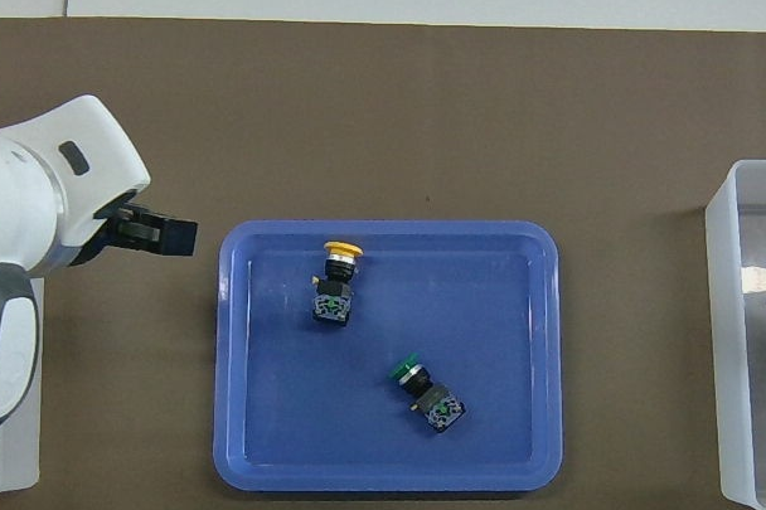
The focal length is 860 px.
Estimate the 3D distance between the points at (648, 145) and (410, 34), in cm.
28.1
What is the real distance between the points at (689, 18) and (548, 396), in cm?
44.8
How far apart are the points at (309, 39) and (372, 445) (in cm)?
44.1
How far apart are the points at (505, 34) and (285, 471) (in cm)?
51.8
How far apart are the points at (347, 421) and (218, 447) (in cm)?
12.8
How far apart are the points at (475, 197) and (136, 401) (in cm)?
40.4
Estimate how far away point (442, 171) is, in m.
0.906
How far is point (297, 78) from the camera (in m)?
0.924
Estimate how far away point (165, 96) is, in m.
0.921
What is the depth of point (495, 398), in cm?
87.8
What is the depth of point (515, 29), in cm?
93.2
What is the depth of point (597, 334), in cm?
88.6
